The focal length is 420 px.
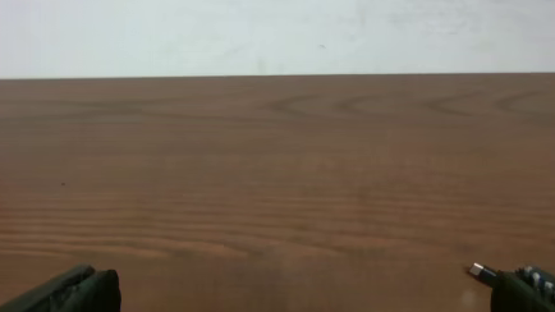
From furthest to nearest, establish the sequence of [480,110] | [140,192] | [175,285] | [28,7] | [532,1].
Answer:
[28,7]
[532,1]
[480,110]
[140,192]
[175,285]

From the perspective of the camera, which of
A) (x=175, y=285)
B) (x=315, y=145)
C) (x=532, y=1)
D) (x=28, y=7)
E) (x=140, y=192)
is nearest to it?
(x=175, y=285)

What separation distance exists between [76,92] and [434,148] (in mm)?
482

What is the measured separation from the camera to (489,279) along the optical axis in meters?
0.288

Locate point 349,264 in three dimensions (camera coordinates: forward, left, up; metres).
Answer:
(0.313, -0.055, -0.081)

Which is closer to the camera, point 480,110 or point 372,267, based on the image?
point 372,267

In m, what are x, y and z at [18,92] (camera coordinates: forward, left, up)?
(0.603, 0.360, 0.089)

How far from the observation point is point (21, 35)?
0.608 meters

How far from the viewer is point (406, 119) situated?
0.489 metres

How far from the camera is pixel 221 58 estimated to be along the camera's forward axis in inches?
23.95

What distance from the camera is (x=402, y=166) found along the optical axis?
41.1 centimetres

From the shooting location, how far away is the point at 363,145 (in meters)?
0.448

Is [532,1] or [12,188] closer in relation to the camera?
[12,188]

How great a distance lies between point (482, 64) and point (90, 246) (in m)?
0.552

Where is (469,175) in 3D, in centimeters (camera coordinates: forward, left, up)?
(39.2, -18.8, -1.9)

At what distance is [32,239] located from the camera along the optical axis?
355 millimetres

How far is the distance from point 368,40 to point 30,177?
444 mm

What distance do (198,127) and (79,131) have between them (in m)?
0.139

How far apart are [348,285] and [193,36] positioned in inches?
16.92

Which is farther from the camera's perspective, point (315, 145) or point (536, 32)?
point (536, 32)

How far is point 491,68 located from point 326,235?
1.377 feet

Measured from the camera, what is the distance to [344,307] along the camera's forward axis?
11.13 inches

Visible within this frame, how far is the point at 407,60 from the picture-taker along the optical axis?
590mm
